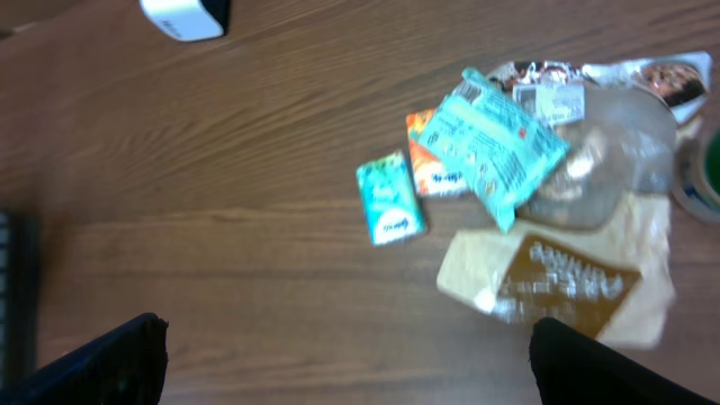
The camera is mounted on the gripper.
Distance of the packet seen at (439, 183) from the lens? No need to be exact.
=> about 318 mm
Distance of the white barcode scanner seen at (191, 20) from the lens? No need to be exact.
=> about 447 mm
Distance of the small teal pack seen at (394, 215) from the lens? No need to be exact.
=> about 327 mm
How wide is the small teal pack seen at (394, 215) from the gripper's point of view? No need to be exact.
=> about 47 mm
Let me know the length of the small teal pack seen at (394, 215). No need to be exact.
=> about 75 mm
